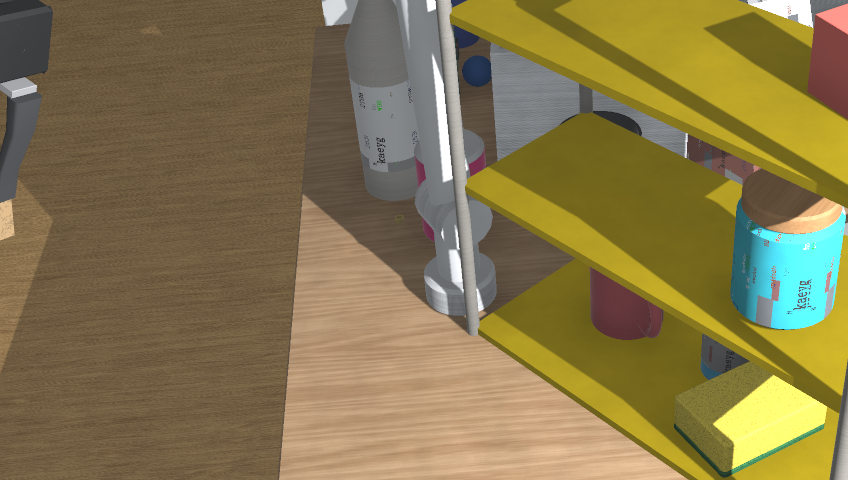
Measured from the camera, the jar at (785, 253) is 89.8 cm away.
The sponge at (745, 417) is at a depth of 106.0 cm.
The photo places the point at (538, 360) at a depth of 119.6 cm.
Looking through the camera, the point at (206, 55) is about 341.6 cm away.
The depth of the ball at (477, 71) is 159.1 cm.
